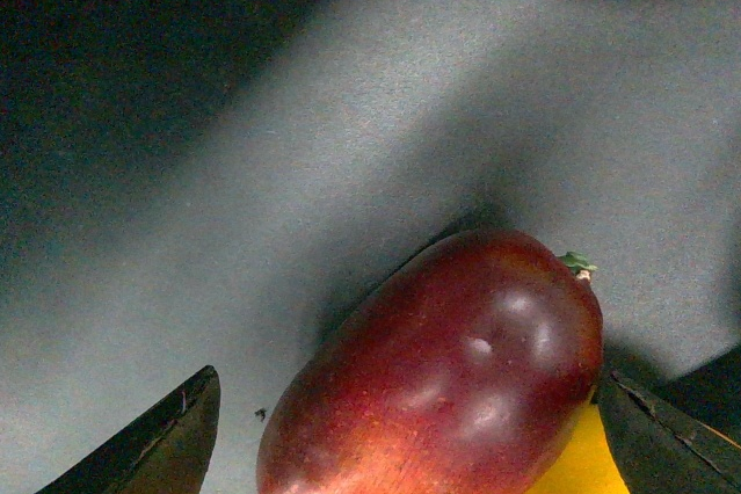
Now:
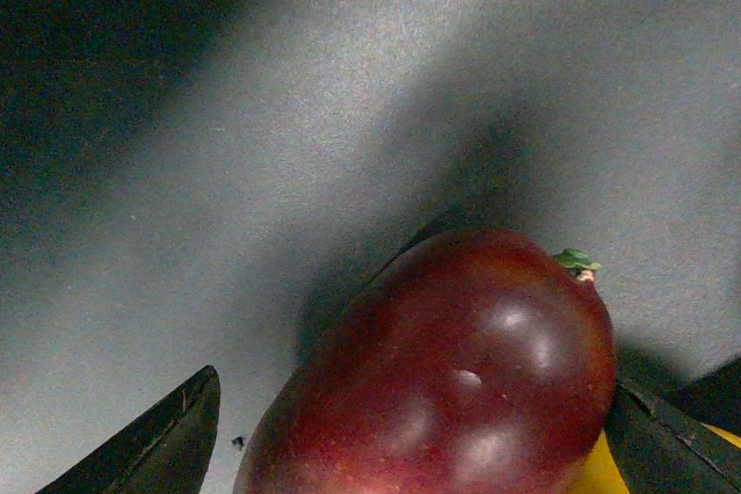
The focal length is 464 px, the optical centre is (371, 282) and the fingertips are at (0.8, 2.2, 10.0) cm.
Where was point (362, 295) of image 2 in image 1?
[395, 276]
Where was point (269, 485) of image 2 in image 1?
[301, 431]
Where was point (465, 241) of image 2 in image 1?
[484, 237]
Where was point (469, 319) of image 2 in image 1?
[484, 298]
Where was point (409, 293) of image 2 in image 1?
[437, 275]
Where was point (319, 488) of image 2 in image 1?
[347, 432]
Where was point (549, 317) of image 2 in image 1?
[551, 303]
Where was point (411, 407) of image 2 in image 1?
[431, 367]
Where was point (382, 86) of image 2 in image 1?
[414, 104]
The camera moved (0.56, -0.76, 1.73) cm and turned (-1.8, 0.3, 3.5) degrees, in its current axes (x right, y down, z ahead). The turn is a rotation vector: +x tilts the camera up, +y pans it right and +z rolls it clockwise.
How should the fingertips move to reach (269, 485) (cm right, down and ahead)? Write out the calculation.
Match in image 1: (301, 431)
Lens distortion: small
Without the rotation = (301, 431) rotated by (1.8, -0.3, -3.5) degrees = (308, 419)
Disparity in y = 419 - 485 = -66 px
Pixels from centre = 419 - 282 = 137 px
Depth = (focal length * move down - pixels from centre * move ahead) / disparity = (464 * (-0.76) - 137 * 1.73) / (-66) = (-352.64 - 237.01) / (-66) = -589.65 / (-66) = 8.9 cm
Right of the camera = (x - centre x) * depth / focal length = (269 - 371) * 8.9 / 464 = -2.0 cm
Down from the camera = (y - centre y) * depth / focal length = (485 - 282) * 8.9 / 464 = 3.9 cm
Offset = (right, down, depth) - fingertips = (-2.0, 3.9, 8.9) - (0.8, 2.2, 10.0) = (-2.8, 1.7, -1.1) cm
Between the fingers? maybe
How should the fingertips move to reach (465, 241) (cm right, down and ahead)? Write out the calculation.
Match in image 1: (484, 237)
Lens distortion: small
Without the rotation = (484, 237) rotated by (1.8, -0.3, -3.5) degrees = (478, 216)
Disparity in y = 216 - 241 = -25 px
Pixels from centre = 216 - 282 = -66 px
Depth = (focal length * move down - pixels from centre * move ahead) / disparity = (464 * (-0.76) - (-66) * 1.73) / (-25) = (-352.64 - (-114.18)) / (-25) = -238.46 / (-25) = 9.5 cm
Right of the camera = (x - centre x) * depth / focal length = (465 - 371) * 9.5 / 464 = 1.9 cm
Down from the camera = (y - centre y) * depth / focal length = (241 - 282) * 9.5 / 464 = -0.8 cm
Offset = (right, down, depth) - fingertips = (1.9, -0.8, 9.5) - (0.8, 2.2, 10.0) = (1.1, -3.0, -0.5) cm
Between the fingers? no
